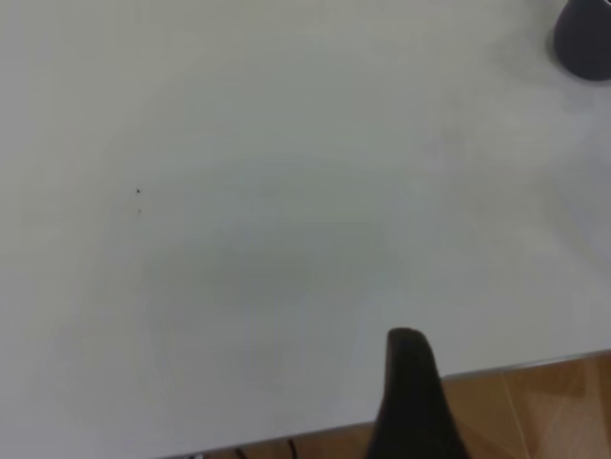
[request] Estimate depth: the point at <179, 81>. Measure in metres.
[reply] 0.597 metres.
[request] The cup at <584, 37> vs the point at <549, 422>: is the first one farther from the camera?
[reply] No.
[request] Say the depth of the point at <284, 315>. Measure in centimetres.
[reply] 49.2 centimetres.
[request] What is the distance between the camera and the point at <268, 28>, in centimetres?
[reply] 62.9 centimetres.
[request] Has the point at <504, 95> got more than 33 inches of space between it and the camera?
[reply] No.
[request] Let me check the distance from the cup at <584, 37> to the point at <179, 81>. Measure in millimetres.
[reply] 401 millimetres.
